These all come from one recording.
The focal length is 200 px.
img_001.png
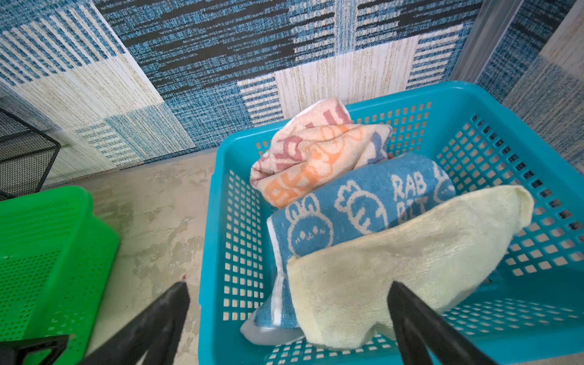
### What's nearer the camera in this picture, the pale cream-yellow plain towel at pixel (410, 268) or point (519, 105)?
The pale cream-yellow plain towel at pixel (410, 268).

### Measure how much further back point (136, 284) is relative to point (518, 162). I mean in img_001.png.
0.096 m.

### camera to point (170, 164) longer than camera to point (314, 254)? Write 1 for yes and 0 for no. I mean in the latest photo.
1

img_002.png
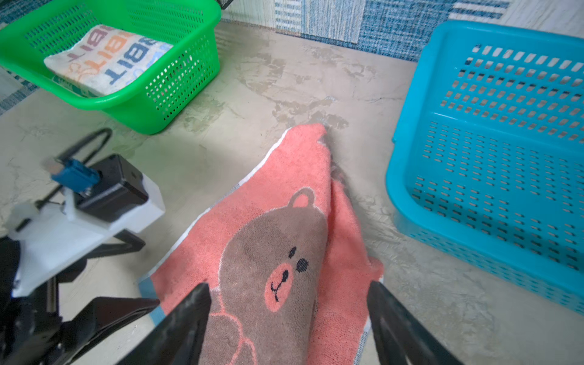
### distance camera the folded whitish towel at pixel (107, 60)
0.368 m.

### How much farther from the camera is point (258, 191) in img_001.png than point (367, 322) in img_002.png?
0.135 m.

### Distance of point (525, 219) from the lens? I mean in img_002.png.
0.233 m.

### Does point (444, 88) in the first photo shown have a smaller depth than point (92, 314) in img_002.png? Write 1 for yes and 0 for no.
0

